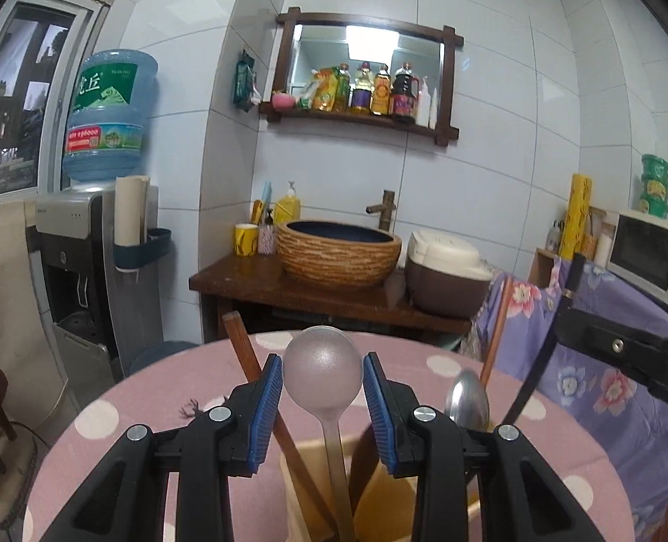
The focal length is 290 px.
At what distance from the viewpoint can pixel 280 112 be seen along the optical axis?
948 mm

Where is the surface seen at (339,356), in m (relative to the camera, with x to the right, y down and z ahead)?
(0.003, 0.037, 0.120)

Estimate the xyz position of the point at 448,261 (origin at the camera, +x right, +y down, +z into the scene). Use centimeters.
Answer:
(27.1, -2.4, 63.6)

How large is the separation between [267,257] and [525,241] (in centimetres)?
110.0

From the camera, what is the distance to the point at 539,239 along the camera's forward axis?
1.05 metres

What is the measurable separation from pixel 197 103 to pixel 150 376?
72.0 centimetres

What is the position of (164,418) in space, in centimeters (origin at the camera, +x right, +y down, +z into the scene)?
(-21.0, 18.0, 27.2)

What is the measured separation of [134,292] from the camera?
0.69m

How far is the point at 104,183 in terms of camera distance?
1.779ft

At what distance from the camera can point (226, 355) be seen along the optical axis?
0.43 meters

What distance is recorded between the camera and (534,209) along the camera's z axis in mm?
1022

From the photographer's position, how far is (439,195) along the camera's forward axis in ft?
3.46

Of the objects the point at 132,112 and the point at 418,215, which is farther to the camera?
the point at 418,215

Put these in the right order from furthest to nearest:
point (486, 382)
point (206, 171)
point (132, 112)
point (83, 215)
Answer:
point (206, 171) > point (132, 112) > point (83, 215) > point (486, 382)

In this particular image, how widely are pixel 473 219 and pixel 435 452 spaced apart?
3.873 feet

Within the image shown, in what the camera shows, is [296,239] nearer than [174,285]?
Yes

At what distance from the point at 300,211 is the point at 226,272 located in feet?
1.42

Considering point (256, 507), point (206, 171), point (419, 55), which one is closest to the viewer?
point (256, 507)

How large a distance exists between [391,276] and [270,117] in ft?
2.52

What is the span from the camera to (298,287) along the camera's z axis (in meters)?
0.76

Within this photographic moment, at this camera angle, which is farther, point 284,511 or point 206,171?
point 206,171

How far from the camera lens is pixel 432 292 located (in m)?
0.67

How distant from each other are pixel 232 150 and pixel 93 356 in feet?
2.61
